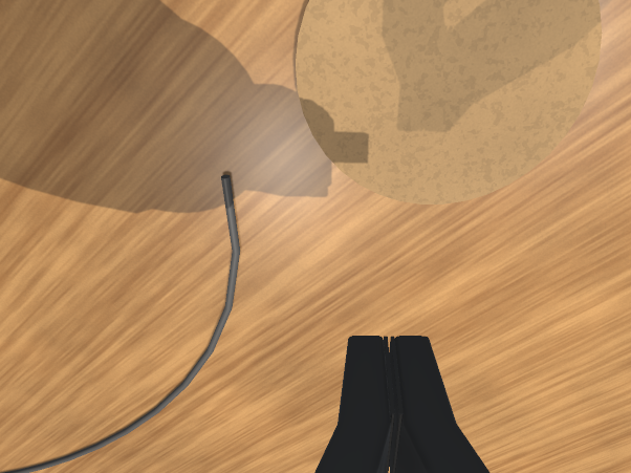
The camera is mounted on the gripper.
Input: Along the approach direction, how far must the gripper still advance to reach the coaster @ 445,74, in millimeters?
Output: 80mm
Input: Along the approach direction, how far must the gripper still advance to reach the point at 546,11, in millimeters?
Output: 80mm
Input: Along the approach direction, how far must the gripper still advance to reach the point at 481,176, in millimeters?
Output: 79mm
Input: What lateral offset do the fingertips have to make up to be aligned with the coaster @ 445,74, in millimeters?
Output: Right by 23mm
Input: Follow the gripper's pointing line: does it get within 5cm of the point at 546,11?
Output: No
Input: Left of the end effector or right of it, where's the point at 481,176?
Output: Right
